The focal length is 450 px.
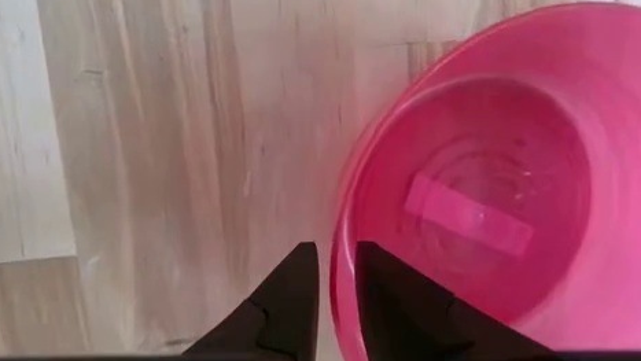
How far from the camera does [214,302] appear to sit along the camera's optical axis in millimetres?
140

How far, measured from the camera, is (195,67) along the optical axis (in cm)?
12.7

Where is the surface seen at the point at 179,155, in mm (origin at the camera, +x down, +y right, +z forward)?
(-7, -42, 130)

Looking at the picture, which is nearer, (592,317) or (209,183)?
(209,183)

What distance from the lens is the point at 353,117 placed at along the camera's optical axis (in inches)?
5.48

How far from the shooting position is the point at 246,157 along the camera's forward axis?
13.5 cm

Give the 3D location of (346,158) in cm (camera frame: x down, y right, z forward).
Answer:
(-0.7, 0.8, 14.1)

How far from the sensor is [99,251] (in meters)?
0.13

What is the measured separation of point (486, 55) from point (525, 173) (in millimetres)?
40

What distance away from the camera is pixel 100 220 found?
0.13 meters

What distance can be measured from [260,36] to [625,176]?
0.12 m

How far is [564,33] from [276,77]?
84 millimetres

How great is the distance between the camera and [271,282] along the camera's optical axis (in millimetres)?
81

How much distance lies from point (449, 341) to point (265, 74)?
3.72 inches

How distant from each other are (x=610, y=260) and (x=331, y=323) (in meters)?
0.10

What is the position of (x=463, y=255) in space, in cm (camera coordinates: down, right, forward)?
(2.5, 4.7, 14.9)

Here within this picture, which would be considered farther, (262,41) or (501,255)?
(501,255)

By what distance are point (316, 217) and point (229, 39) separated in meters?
0.06

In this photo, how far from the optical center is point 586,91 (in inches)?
5.47

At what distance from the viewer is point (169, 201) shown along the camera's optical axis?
0.13m
